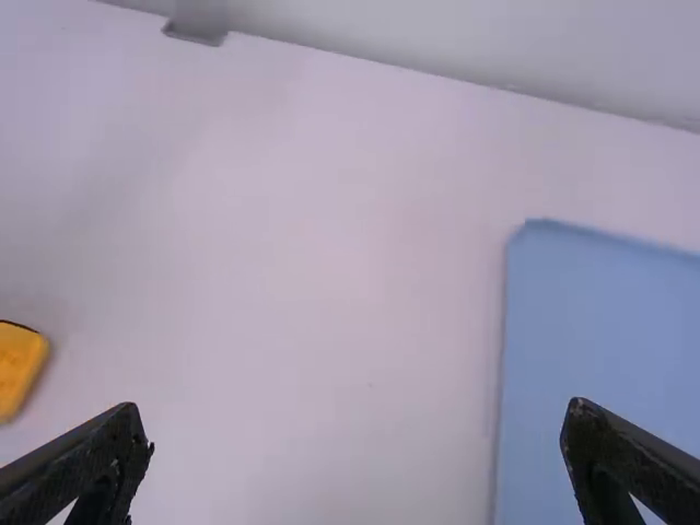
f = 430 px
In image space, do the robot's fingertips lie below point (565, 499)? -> No.
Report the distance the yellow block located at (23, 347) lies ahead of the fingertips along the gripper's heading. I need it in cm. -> 14.4 centimeters.
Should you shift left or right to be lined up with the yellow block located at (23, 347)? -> Left.
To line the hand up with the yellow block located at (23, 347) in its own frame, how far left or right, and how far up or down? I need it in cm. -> Left: 20.4 centimeters, down: 8.6 centimeters.
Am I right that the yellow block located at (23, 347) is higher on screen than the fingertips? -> Yes.
